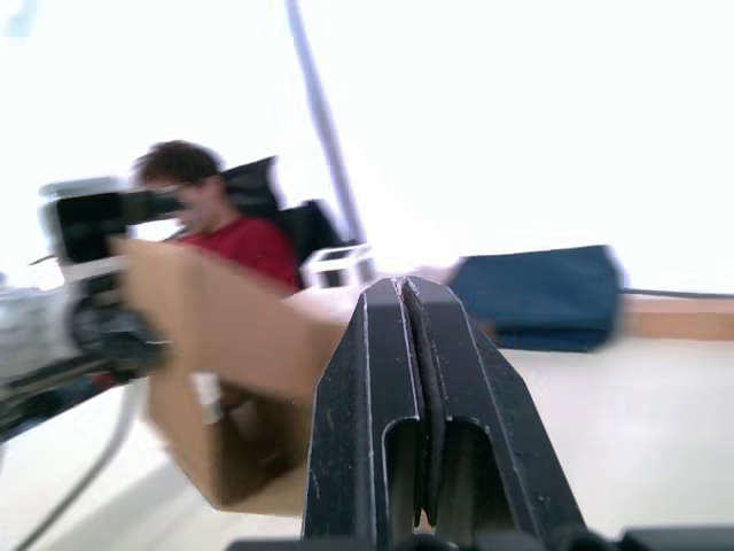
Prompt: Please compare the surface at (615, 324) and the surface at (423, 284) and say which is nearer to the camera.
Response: surface at (423, 284)

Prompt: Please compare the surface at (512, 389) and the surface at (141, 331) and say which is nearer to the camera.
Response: surface at (512, 389)

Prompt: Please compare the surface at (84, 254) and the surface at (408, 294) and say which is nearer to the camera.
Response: surface at (408, 294)

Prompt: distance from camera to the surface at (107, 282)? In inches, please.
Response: 10.3

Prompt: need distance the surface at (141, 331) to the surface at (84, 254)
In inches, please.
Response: 3.1

